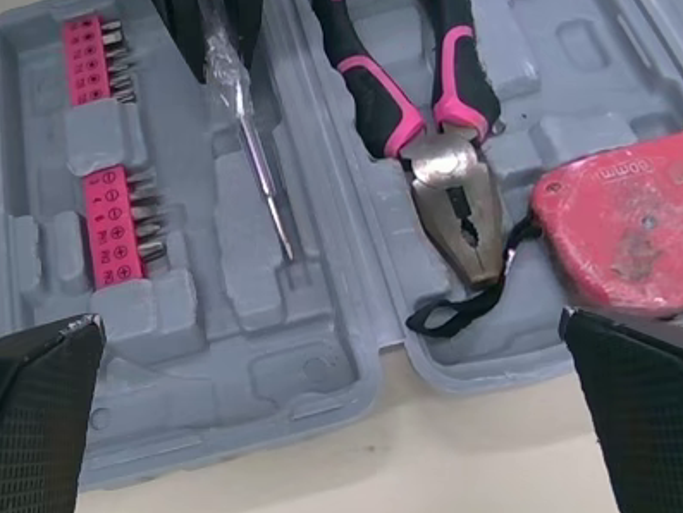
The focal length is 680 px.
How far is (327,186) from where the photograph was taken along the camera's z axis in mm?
223

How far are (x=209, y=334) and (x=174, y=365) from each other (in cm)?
1.5

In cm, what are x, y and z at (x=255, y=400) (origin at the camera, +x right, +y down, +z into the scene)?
(-2.7, 4.5, 20.8)

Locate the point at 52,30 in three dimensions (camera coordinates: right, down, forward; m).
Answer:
(-0.121, -0.094, 0.269)

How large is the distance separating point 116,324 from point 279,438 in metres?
0.064

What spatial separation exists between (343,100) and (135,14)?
0.102 m

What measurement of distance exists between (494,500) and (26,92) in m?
0.233

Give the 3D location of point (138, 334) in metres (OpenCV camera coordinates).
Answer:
(-0.065, 0.025, 0.206)

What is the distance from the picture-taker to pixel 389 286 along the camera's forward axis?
209mm

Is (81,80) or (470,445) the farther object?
(81,80)

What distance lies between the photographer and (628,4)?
257 mm

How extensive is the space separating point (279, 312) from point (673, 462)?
148 mm

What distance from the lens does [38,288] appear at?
217mm

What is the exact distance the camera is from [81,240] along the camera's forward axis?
0.733ft

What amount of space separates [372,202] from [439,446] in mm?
81

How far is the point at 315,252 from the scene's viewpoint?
8.75 inches

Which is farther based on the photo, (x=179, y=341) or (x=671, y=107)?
(x=671, y=107)

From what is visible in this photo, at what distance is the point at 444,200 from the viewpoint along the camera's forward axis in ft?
0.733

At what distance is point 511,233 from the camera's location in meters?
0.225

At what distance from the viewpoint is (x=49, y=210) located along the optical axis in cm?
23.9

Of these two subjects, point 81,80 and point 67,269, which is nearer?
point 67,269
